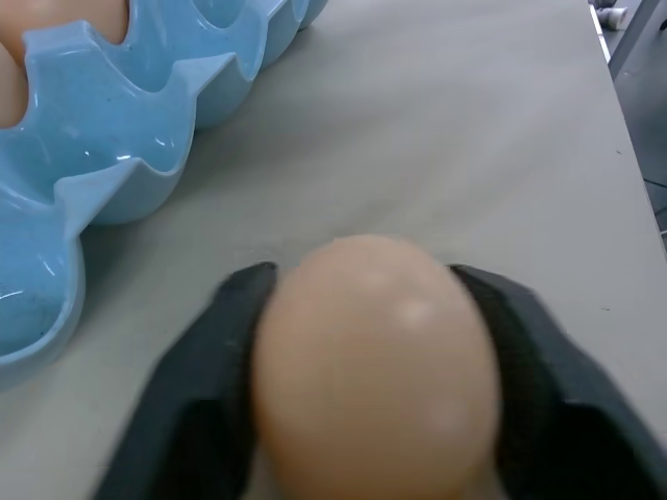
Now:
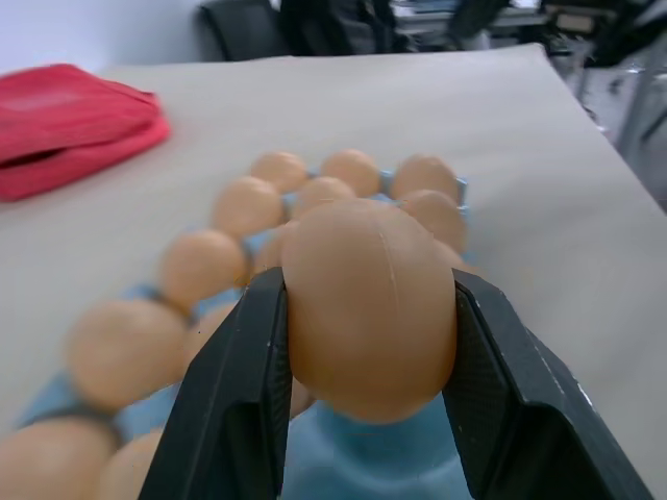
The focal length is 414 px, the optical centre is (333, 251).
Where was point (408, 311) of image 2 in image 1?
moved
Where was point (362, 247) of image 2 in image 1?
moved
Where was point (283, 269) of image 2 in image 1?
moved
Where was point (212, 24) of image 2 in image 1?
out of view
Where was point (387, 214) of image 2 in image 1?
moved
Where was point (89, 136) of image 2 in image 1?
out of view
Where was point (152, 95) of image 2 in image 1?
out of view
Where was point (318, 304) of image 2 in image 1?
moved
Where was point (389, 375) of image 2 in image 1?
moved
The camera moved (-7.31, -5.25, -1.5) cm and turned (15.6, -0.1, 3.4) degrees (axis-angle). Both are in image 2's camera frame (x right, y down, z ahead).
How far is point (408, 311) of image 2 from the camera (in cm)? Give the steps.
In image 1: it moved, so can't triangulate
Estimated depth ~ 7.5 cm
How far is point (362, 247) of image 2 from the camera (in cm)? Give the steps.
In image 1: it moved, so can't triangulate
Estimated depth ~ 7.9 cm
